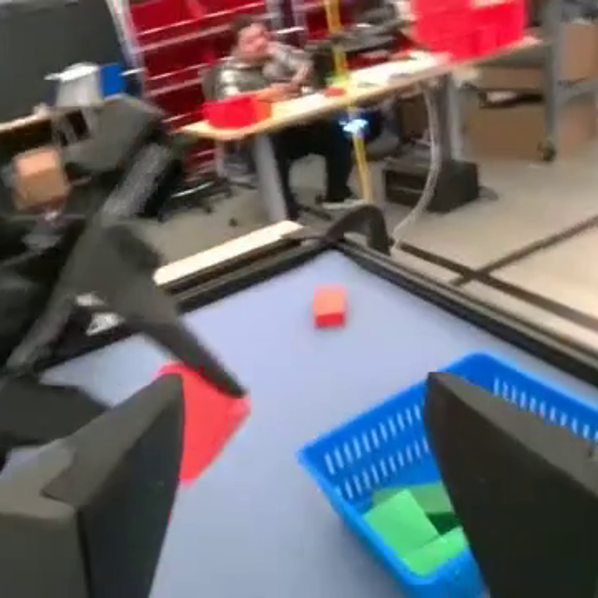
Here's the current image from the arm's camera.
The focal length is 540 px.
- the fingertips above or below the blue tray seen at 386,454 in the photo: Above.
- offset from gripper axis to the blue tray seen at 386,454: 0.075 m right, 0.158 m down.
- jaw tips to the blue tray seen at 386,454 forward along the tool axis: 0.194 m.
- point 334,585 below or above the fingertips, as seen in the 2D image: Below.
